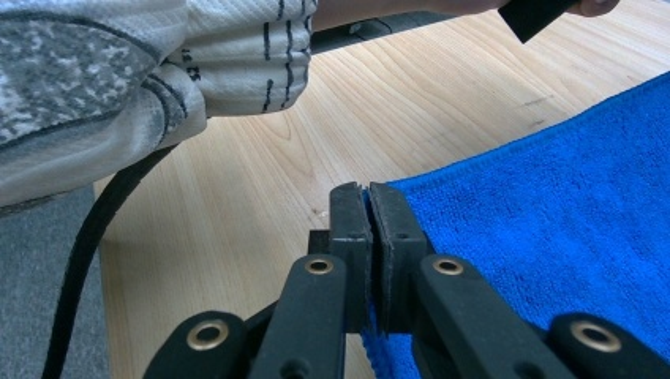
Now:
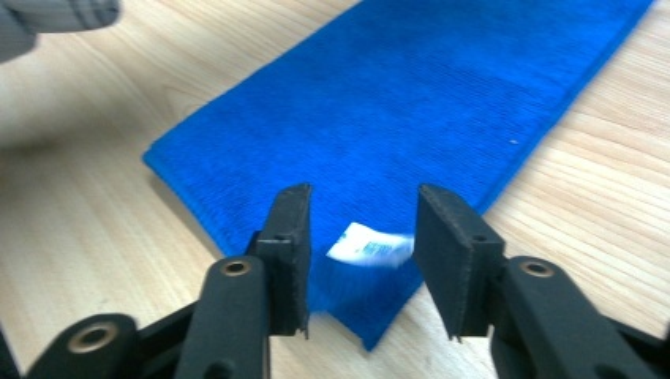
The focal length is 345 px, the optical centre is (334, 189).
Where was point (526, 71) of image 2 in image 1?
out of view
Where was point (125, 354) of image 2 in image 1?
on the gripper
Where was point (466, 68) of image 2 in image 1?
out of view
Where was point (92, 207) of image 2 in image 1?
out of view
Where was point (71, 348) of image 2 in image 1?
on the gripper
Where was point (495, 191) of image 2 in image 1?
out of view
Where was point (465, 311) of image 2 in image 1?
on the gripper
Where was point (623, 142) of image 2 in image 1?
out of view
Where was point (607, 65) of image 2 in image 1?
out of view
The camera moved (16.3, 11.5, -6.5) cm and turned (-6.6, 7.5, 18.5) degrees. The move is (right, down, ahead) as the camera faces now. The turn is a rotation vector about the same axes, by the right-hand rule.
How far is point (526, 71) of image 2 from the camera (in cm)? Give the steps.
Same point in image 1: out of view, so can't triangulate
Estimated depth: about 19.3 cm
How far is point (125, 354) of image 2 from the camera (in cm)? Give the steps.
Same point in image 1: it moves with the camera, so can't triangulate
Estimated depth: about 5.1 cm
